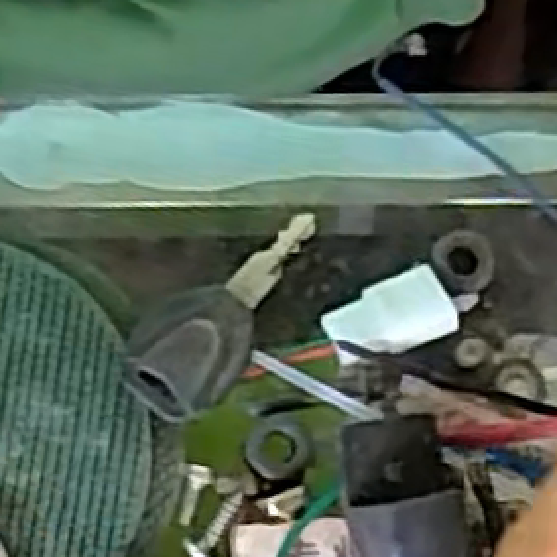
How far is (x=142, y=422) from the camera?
29.4cm

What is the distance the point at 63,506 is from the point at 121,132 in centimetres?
9.9

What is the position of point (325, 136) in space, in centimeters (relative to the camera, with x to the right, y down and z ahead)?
(1.2, -3.7, 32.8)

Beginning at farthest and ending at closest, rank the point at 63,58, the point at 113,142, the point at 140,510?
the point at 63,58 > the point at 113,142 > the point at 140,510

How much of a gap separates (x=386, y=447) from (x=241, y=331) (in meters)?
0.045

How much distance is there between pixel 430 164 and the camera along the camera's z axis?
327 mm

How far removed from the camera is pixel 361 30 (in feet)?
1.544

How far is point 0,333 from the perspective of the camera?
296 mm

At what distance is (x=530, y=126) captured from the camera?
1.089ft

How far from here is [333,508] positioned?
28.8 centimetres

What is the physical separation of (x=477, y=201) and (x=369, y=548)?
0.099m

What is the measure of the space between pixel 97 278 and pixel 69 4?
16.0 cm

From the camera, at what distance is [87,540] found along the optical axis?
286 mm

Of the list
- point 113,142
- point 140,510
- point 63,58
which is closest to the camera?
point 140,510

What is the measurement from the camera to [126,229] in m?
0.312

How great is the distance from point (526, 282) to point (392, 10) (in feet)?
0.605

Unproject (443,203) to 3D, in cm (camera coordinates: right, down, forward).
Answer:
(4.3, -1.9, 32.6)

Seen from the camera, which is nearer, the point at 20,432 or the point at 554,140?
the point at 20,432

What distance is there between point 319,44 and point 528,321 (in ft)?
0.604

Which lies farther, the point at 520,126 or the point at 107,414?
the point at 520,126

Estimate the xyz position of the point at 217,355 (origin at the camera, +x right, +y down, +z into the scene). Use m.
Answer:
(-0.015, 0.018, 0.296)

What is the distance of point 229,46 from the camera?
0.447 m
